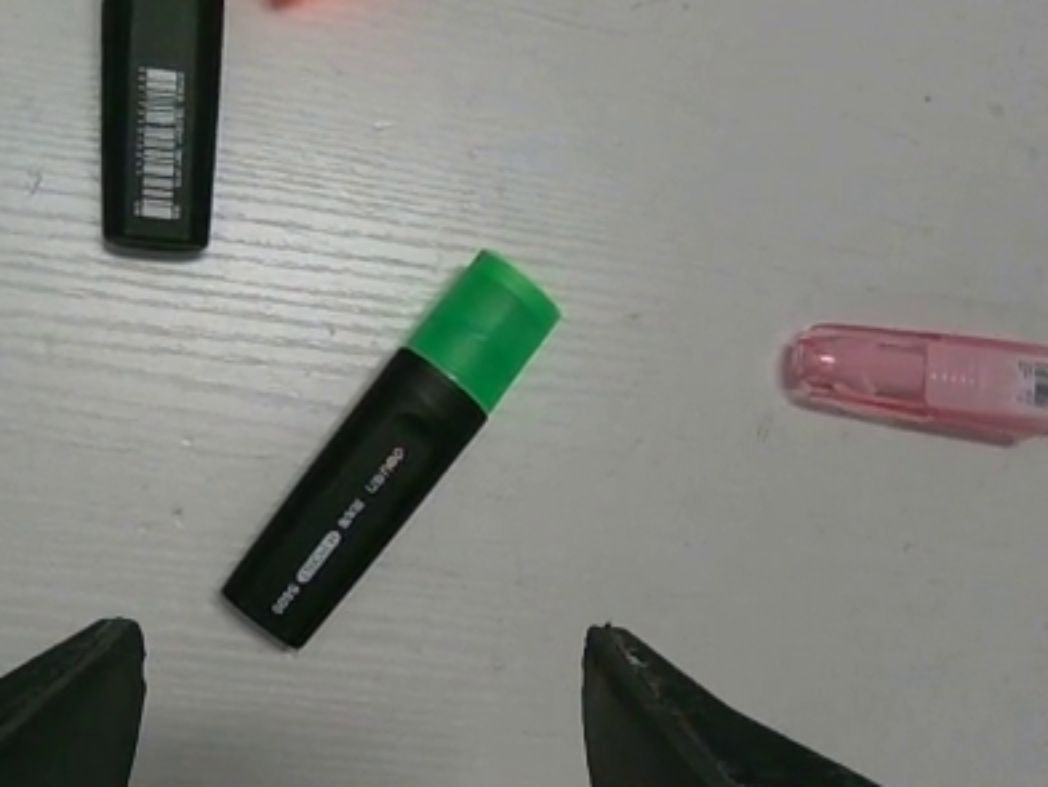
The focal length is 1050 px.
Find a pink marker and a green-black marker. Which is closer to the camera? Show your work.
Pink marker: at (969, 385), depth ≈ 28.9 cm
Green-black marker: at (473, 345), depth ≈ 24.8 cm
Compare the depths: 24.8 < 28.9
Closer: green-black marker
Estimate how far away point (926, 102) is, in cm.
29.6
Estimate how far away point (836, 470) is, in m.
0.293
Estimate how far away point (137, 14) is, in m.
0.227
